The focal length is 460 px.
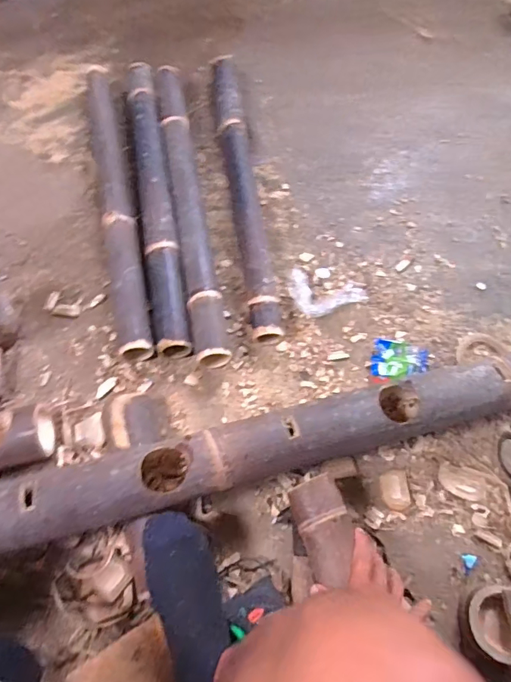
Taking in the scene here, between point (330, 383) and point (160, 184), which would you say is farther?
point (160, 184)

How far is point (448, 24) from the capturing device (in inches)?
48.22

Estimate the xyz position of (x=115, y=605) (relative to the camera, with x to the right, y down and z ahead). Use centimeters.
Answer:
(-18.6, 35.2, 61.0)

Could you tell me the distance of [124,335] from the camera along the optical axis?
29.57 inches

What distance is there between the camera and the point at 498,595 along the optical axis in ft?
1.978

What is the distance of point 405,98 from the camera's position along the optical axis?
1111 millimetres

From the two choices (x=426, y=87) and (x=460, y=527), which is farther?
(x=426, y=87)

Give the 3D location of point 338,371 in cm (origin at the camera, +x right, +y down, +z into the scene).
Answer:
(14.3, 5.2, 78.9)

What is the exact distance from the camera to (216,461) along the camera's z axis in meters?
0.592

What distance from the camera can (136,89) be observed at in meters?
1.006

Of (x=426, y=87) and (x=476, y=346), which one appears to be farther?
(x=426, y=87)

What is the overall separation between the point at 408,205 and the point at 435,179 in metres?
0.106

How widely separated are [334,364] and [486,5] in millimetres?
1149

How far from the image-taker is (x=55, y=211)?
0.902 meters

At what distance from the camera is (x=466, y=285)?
0.874 m

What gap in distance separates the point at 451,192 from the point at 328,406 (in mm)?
621

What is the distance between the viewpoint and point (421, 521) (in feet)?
2.245

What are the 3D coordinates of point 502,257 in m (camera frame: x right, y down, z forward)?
(0.491, -0.166, 0.912)

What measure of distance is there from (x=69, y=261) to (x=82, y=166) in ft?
0.811

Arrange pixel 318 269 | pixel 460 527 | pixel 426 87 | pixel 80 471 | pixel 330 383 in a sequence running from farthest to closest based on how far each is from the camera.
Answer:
1. pixel 426 87
2. pixel 318 269
3. pixel 330 383
4. pixel 460 527
5. pixel 80 471

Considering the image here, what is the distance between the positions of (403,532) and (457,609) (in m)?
0.113

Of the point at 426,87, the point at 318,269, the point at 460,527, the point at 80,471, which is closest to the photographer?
the point at 80,471

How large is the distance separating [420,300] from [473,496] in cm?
35.2
